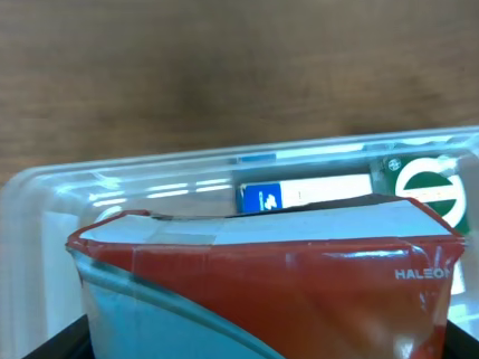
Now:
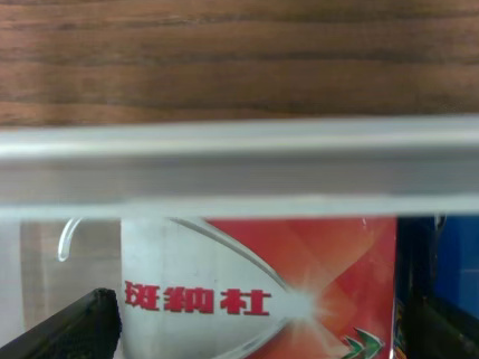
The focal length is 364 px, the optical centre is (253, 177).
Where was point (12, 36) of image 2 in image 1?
[67, 143]
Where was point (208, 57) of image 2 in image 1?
[156, 147]
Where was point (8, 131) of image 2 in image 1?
[65, 184]
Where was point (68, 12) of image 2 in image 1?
[94, 132]
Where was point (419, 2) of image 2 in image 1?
[237, 122]
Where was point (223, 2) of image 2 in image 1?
[161, 125]
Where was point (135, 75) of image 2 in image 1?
[125, 156]
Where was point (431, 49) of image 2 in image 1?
[244, 139]
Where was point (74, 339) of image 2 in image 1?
on the gripper
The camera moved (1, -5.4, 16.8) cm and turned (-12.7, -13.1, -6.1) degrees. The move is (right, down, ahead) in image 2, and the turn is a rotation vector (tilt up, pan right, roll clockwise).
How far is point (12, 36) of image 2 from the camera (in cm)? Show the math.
Match in image 1: (67, 143)
Lens distortion: small
Corrected for the turn = (67, 143) rotated by (12.7, 13.1, 6.1) degrees = (165, 50)
Shift in x = 165 - 12 = 153 px
Pixels from centre = 165 - 253 = -88 px
Depth = (focal length × move right - pixels from centre × move ahead) / shift = (364 × 1 - (-88) × 16.8) / 153 = (364 - (-1478.4)) / 153 = 1842.4 / 153 = 12.0 cm
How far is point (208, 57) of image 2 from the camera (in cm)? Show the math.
Match in image 1: (156, 147)
Lens distortion: small
Corrected for the turn = (156, 147) rotated by (12.7, 13.1, 6.1) degrees = (247, 59)
Shift in x = 247 - 208 = 39 px
Pixels from centre = 247 - 253 = -6 px
Depth = (focal length × move right - pixels from centre × move ahead) / shift = (364 × 1 - (-6) × 16.8) / 39 = (364 - (-100.8)) / 39 = 464.8 / 39 = 11.9 cm
